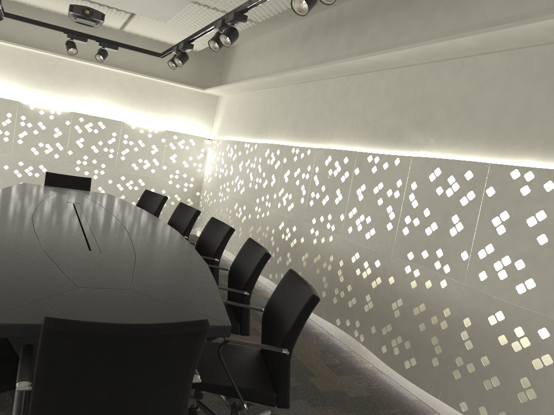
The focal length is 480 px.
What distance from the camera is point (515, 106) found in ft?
8.15

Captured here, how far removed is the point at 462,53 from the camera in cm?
275

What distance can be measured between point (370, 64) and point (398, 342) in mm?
1905

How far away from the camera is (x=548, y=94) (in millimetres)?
2326

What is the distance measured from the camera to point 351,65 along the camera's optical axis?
3534mm

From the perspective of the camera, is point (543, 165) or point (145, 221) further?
point (145, 221)

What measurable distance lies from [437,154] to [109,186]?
15.1 ft

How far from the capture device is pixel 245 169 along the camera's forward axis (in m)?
5.43

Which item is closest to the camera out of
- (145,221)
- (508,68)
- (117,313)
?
(117,313)

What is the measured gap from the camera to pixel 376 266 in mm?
3194

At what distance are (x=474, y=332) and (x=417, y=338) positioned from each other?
41 centimetres

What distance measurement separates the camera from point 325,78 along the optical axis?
13.7 feet

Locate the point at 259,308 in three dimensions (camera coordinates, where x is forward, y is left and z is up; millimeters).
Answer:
(2178, 80, -458)

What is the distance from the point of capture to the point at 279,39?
519 cm

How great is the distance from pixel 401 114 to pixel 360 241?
3.00 ft

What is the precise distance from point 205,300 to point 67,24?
17.6 feet

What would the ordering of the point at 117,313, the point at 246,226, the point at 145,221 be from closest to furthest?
the point at 117,313 < the point at 145,221 < the point at 246,226

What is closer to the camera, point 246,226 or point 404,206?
point 404,206

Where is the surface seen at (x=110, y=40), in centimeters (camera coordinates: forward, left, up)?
(461, 160, 160)

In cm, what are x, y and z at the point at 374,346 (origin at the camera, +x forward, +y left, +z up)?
(312, -64, -91)

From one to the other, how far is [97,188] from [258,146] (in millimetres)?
2376

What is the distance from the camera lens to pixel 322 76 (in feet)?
13.5

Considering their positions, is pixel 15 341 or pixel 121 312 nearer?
pixel 121 312
